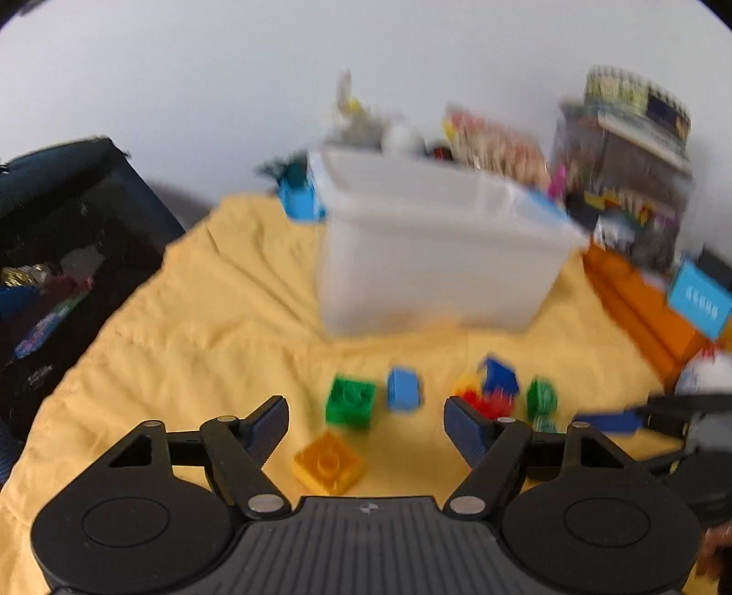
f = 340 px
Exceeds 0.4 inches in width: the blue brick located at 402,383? Yes.
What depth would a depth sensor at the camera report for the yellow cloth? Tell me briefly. That's 10.4 inches.
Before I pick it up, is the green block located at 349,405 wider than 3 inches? No.
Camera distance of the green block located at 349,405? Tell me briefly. About 8.5 inches.
